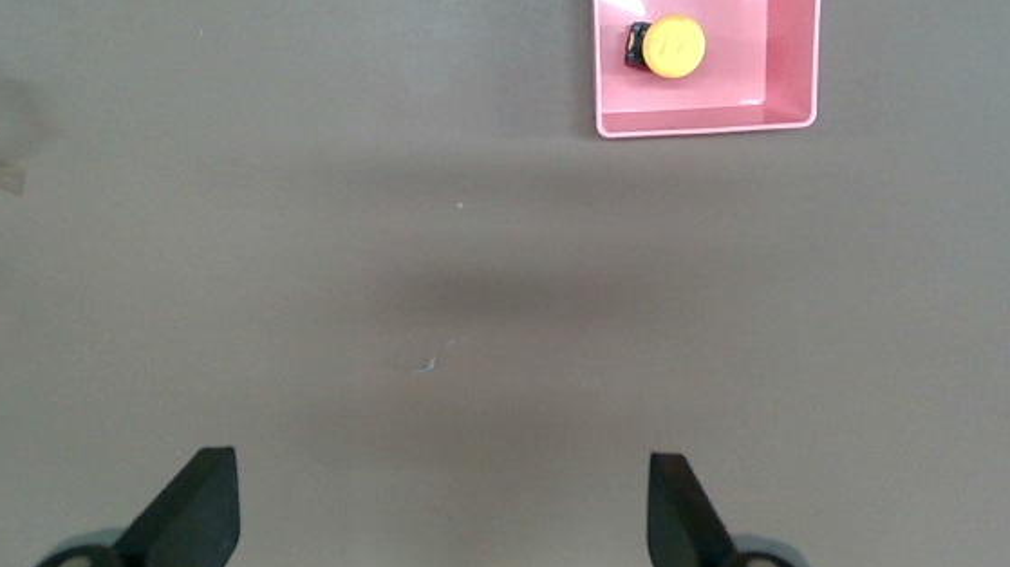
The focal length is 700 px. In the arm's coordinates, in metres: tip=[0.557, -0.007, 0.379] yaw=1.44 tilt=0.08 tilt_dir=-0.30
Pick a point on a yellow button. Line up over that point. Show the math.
Yellow button: pixel (674, 40)
Going straight down, the gripper lands at: (483, 195)
Error right in the picture ≈ 0.121 m
Error up in the picture ≈ 0.112 m
Picture right, in the arm's axes = (cos(yaw), sin(yaw)) = (cos(1.44), sin(1.44)) = (0.130, 0.991)
Picture up, in the arm's axes = (-sin(yaw), cos(yaw)) = (-0.991, 0.130)
Move = error right · picture right + error up · picture up = 0.121 · (0.130, 0.991) + 0.112 · (-0.991, 0.130) = (-0.095, 0.134) m
Target = tip + move = (0.557, -0.007) + (-0.095, 0.134) = (0.462, 0.127) m
Length of the move = √((-0.095)² + 0.134²) = 0.164 m
Lined up before moving (within 0.02 m)? 0.164 ≥ 0.02, so no
